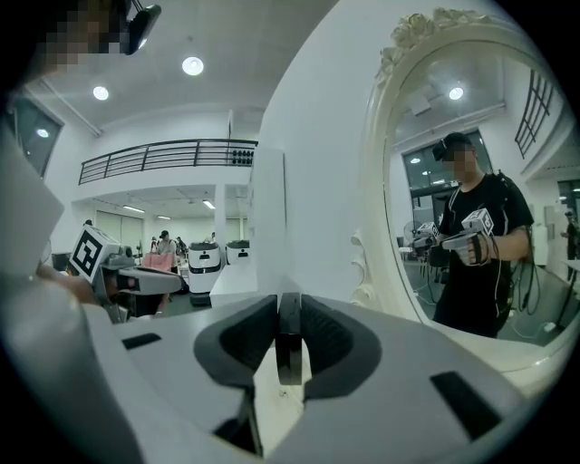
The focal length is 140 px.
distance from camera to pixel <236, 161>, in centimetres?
Roughly 314.0 cm
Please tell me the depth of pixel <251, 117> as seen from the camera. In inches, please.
Roughly 134.3 in
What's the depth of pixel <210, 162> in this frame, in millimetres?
Roughly 2902 mm
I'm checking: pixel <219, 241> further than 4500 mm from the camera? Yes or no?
No
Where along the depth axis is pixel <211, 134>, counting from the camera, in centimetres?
Roughly 296.9 cm
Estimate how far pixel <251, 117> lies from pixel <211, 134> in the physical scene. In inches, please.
Roughly 53.5 in
